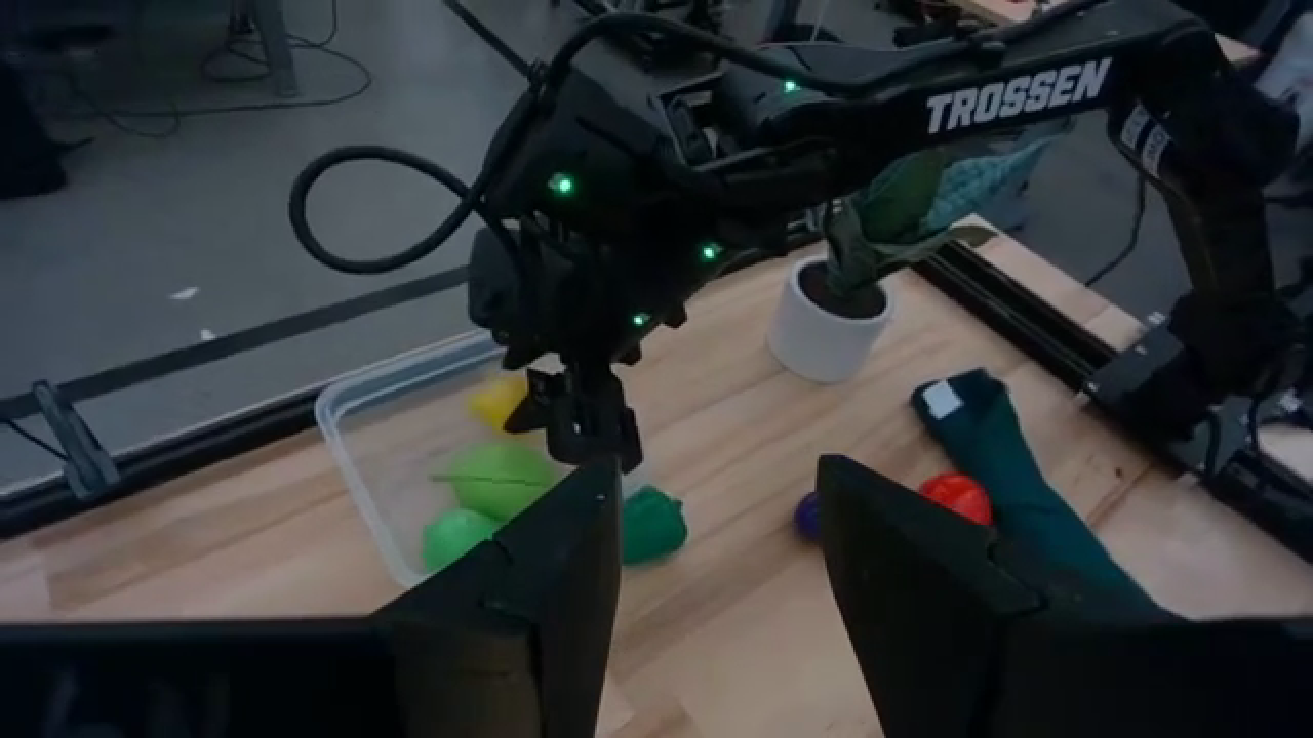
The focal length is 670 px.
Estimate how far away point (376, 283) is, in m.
1.847
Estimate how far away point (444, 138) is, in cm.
246.4
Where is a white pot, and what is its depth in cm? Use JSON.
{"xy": [817, 341], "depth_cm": 58.5}
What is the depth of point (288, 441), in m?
0.480
